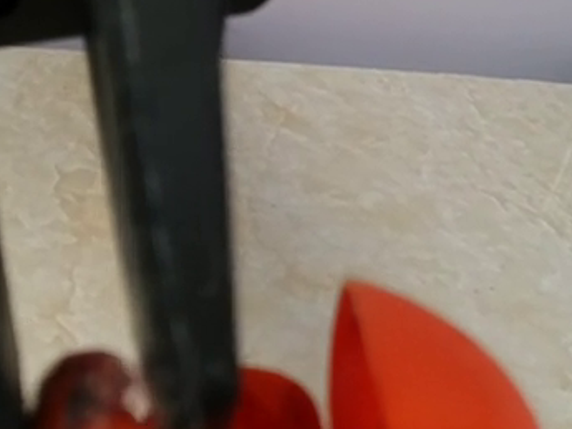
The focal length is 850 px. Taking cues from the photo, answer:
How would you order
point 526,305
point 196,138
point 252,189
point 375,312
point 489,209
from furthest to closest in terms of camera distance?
point 489,209 > point 252,189 > point 526,305 > point 375,312 > point 196,138

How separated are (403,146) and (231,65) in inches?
6.61

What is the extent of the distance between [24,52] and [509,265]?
41.8 centimetres

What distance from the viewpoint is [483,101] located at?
2.536 ft

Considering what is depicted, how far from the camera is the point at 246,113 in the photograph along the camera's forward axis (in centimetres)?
66.5

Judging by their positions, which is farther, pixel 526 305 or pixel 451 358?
pixel 526 305

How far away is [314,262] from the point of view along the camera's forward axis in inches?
21.15

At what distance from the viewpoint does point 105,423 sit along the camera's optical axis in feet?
0.25

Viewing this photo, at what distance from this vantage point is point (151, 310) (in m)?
0.07

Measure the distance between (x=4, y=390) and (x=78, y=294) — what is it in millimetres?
419

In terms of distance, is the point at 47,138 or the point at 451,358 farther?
the point at 47,138

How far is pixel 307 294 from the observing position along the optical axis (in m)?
0.51

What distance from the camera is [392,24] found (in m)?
0.81

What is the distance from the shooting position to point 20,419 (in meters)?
0.07

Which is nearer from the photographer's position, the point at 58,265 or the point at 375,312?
the point at 375,312

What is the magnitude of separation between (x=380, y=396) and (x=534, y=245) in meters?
0.56

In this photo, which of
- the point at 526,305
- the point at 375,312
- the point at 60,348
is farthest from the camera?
the point at 526,305

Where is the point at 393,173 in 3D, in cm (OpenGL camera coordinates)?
(8.2, 3.1, -64.1)

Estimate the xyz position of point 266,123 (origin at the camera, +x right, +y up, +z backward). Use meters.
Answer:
(-0.015, 0.071, -0.659)

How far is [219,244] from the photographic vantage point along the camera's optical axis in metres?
0.07

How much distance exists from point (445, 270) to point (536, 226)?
0.11 m

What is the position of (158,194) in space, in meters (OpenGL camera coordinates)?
(-0.010, 0.002, -0.065)
